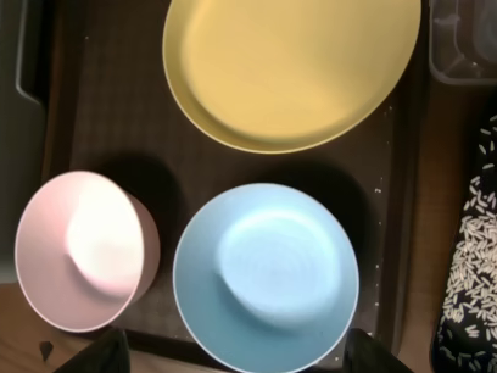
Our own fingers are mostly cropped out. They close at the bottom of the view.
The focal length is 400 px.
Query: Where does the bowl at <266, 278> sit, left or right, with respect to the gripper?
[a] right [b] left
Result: a
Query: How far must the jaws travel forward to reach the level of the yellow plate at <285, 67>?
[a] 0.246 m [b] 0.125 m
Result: a
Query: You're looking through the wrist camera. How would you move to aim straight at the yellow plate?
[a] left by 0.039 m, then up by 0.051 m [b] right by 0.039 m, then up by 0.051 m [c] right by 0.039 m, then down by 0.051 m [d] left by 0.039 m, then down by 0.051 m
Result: b
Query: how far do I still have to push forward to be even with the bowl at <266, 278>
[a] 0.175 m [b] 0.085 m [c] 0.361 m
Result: a
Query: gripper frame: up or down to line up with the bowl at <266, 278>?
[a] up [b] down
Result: b
